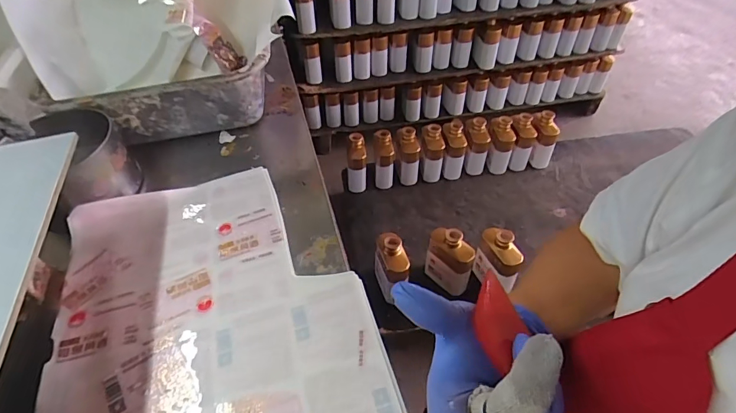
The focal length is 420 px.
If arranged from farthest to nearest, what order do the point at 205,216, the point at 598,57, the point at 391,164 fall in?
the point at 598,57, the point at 391,164, the point at 205,216

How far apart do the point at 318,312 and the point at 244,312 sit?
0.247ft

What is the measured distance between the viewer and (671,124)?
165.6cm

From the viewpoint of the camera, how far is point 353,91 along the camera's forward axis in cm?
139.1

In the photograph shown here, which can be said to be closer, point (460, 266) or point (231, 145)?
point (231, 145)

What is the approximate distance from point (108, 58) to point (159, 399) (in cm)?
50.3

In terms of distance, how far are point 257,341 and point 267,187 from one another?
0.20 m

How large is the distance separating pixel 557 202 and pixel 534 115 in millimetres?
260

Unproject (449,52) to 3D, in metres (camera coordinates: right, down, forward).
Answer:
(0.269, -0.511, 1.385)

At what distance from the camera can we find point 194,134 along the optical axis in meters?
0.62

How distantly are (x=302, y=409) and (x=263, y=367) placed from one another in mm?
53

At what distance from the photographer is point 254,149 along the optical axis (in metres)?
0.59

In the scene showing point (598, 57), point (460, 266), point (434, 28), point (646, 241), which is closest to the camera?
point (646, 241)

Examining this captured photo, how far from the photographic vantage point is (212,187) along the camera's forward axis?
544mm

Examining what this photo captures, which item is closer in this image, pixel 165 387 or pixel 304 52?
pixel 165 387

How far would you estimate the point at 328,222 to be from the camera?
48.8 centimetres

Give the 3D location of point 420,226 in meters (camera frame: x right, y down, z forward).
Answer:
(0.143, 0.056, 1.148)

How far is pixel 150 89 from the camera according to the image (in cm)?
53.2

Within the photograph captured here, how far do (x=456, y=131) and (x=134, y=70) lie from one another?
834 mm

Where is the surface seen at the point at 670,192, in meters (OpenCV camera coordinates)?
(0.210, -0.010, 0.291)

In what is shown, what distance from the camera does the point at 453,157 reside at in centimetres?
121.1

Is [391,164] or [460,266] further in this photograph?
[391,164]

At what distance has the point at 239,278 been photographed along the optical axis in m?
0.45
